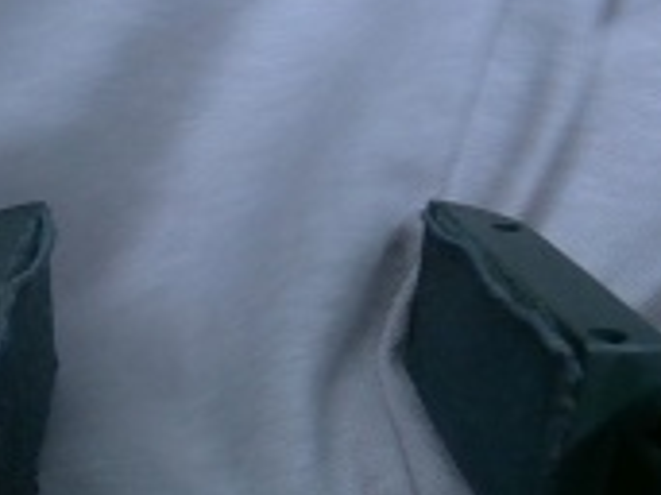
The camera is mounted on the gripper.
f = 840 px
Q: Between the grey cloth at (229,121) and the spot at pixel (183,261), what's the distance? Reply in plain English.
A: 0.022 m or so.
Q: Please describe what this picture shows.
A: The picture shows a close view of pale, softly creased fabric with two dark gripper fingers, one at the left edge and one at the right.
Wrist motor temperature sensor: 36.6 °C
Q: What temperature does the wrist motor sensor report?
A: The wrist motor sensor reports 36.6 °C.
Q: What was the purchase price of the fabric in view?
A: Cannot be determined from the photo.
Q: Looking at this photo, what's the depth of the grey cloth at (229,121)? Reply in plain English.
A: Somewhere near 0.121 m.
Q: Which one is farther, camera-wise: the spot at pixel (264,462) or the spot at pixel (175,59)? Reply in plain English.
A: Farther: the spot at pixel (175,59)
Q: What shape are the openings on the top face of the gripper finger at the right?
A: Round or oval.
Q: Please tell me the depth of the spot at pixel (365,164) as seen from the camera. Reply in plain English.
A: It's 0.121 m away.
